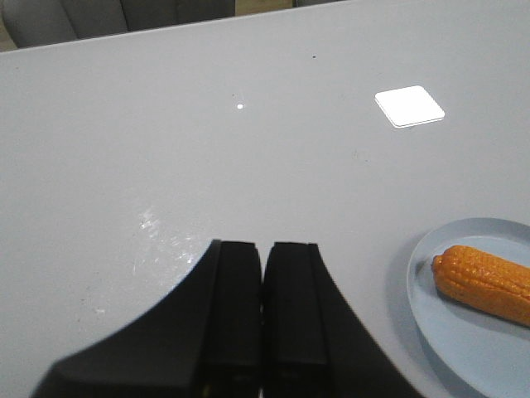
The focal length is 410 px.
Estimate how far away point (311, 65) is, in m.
0.67
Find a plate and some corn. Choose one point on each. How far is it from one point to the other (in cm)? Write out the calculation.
Plate: at (484, 348), depth ~ 34.4 cm
Corn: at (481, 279), depth ~ 35.1 cm
Offset in the image plane ~ 5.6 cm
Depth offset = 35.1 - 34.4 = 0.7 cm
Distance = sqrt(offset in the image plane**2 + depth offset**2) = sqrt(5.6**2 + 0.7**2) = 5.6 cm
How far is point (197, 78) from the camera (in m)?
0.66
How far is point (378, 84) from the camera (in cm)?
61.9
